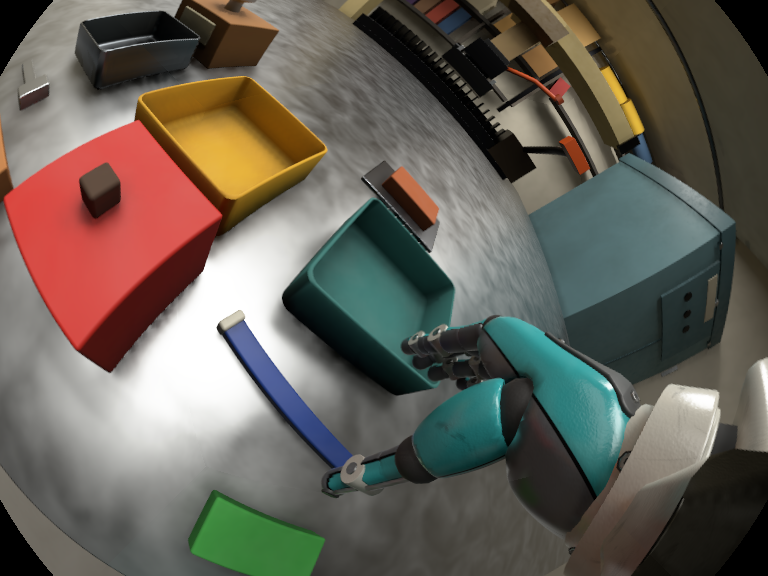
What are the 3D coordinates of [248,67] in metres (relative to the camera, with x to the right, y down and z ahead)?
(-0.200, -0.326, 0.257)

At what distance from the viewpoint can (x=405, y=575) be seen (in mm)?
127

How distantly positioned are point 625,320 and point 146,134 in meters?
2.04

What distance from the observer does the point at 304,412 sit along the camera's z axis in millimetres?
145

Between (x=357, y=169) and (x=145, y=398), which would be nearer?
(x=145, y=398)

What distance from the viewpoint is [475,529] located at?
200mm

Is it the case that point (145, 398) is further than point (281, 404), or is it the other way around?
point (281, 404)

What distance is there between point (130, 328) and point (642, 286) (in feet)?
6.17

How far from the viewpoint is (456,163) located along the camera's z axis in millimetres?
817

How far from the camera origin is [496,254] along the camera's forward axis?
0.65 meters

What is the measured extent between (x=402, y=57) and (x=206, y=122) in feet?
7.16

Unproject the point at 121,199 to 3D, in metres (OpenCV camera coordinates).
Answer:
(-0.113, -0.038, 0.069)

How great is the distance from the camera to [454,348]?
0.326ft

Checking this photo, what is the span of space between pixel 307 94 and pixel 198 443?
1.499 ft

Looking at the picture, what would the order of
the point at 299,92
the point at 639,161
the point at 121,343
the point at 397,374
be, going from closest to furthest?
the point at 121,343
the point at 397,374
the point at 299,92
the point at 639,161

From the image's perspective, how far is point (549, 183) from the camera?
3256 mm

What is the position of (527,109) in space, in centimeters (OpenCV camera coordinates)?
(199.2, -247.8, 269.9)

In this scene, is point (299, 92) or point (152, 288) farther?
point (299, 92)

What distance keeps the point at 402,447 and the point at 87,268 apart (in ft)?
0.41

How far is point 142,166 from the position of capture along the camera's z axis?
0.08 meters

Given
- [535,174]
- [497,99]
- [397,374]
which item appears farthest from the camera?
[535,174]

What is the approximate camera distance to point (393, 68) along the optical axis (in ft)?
3.67

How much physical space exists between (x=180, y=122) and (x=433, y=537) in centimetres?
44.5
